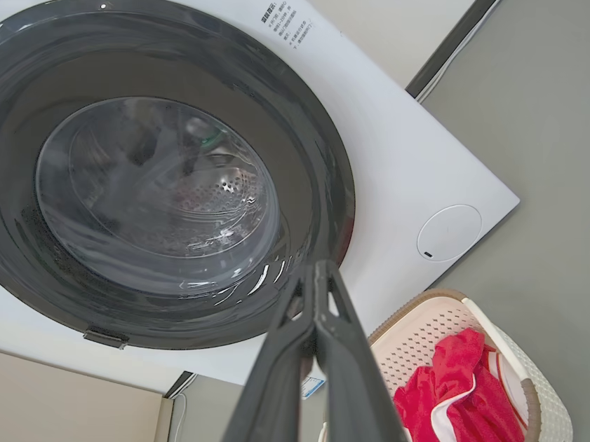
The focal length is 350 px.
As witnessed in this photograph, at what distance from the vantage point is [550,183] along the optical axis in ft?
1.812

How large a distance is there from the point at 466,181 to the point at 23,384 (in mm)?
1689

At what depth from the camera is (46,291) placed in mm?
502

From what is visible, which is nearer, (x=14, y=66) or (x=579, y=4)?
(x=14, y=66)

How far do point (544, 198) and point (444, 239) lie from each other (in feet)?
0.565

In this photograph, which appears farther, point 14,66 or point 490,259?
point 490,259

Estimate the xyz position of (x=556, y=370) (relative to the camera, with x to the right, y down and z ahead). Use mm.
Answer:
(343, 195, 412)

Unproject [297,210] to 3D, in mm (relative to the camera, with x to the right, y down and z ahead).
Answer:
(5, -15, 504)

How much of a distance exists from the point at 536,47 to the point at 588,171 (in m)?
0.378

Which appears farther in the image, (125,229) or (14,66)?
(125,229)

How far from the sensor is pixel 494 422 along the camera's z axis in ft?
1.261

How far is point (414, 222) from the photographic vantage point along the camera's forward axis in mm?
567

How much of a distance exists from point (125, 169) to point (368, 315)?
0.487 m

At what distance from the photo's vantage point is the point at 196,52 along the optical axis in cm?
39.2

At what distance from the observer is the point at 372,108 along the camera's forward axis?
46.5 cm

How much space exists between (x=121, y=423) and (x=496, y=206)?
1650 millimetres

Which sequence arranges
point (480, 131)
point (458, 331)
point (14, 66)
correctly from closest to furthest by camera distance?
point (14, 66) → point (458, 331) → point (480, 131)

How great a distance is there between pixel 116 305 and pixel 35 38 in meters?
0.372

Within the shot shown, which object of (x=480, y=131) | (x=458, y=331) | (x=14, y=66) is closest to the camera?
(x=14, y=66)

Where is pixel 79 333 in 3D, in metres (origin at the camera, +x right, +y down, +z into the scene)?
(-0.344, 0.180, 0.551)

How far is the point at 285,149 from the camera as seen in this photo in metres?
0.457

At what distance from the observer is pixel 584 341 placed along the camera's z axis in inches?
15.82

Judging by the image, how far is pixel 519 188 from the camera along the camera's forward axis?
60.0 centimetres
